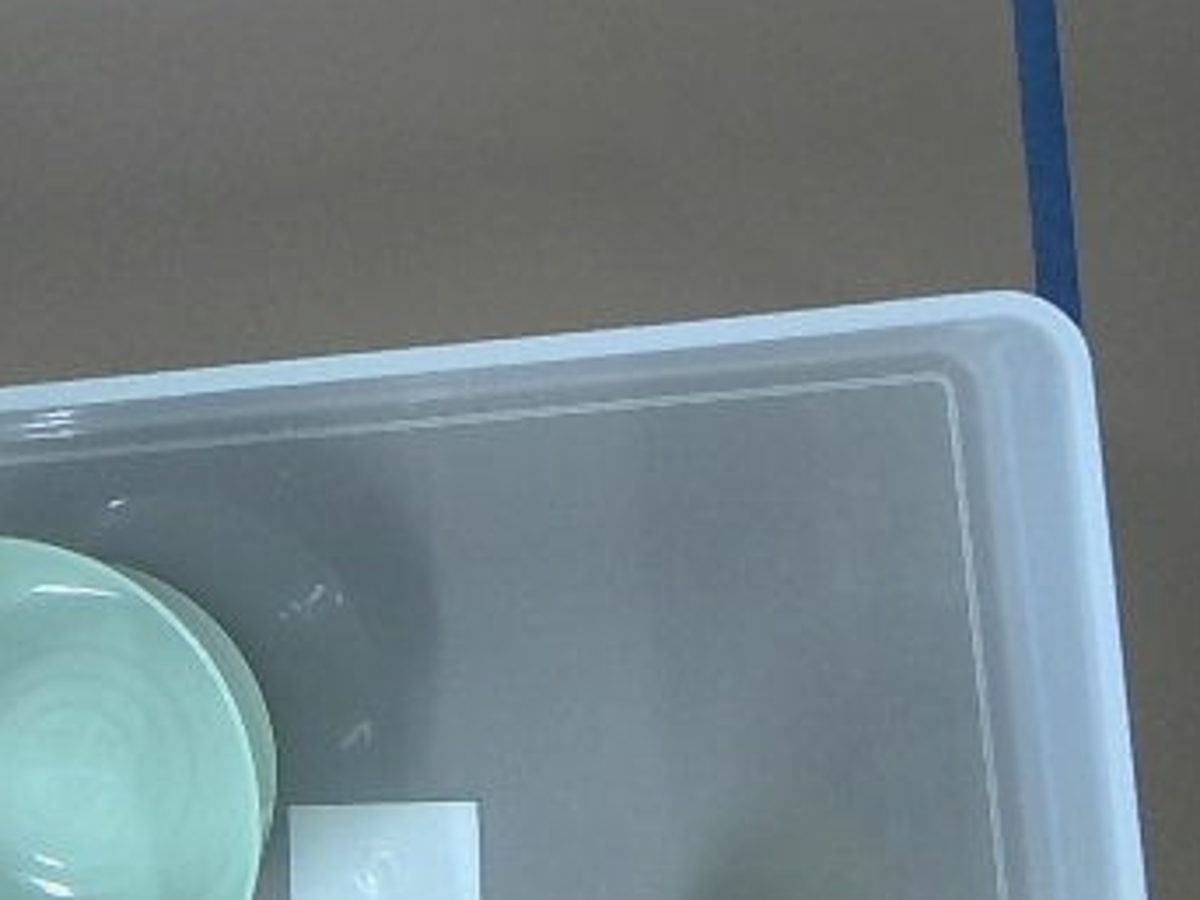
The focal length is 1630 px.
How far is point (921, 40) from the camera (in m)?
0.38
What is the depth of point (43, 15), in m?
0.39
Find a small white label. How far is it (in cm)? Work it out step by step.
Pixel: (386, 877)
Edges: (292, 878), (481, 878)
Span in the image = 481 - 292 = 189 px
Actual span ≈ 4.4 cm
Distance = focal length * actual span / span in the image = 1630 * 4.4 / 189 = 37.9 cm
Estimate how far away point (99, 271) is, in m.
0.39
